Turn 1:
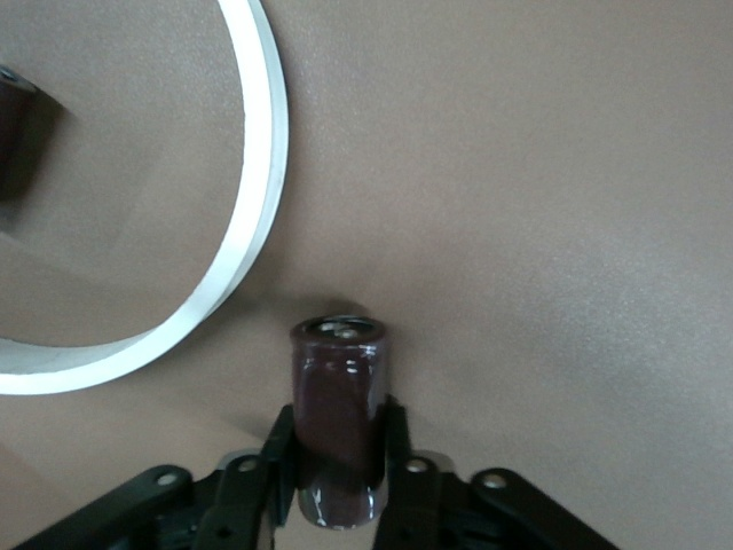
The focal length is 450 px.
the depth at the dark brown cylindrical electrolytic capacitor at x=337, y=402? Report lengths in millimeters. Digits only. 129
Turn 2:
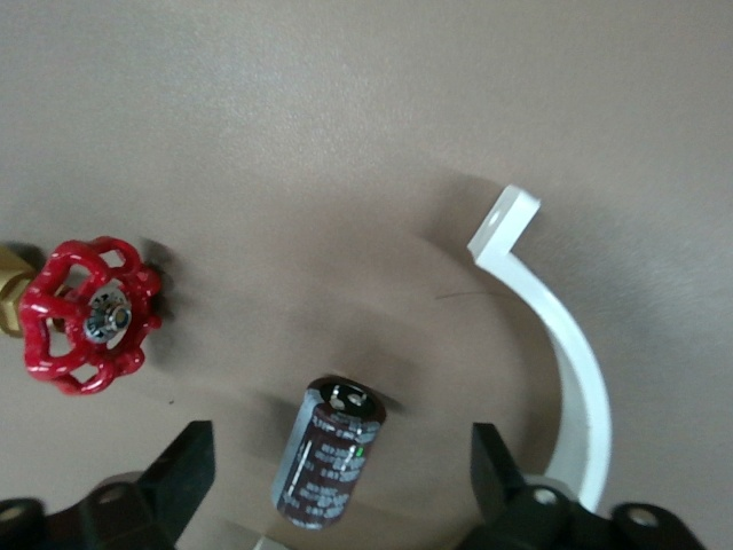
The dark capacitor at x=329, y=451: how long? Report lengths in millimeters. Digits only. 55
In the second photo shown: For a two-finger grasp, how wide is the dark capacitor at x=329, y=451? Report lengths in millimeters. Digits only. 29
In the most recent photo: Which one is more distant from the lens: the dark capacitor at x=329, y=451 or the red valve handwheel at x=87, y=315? dark capacitor
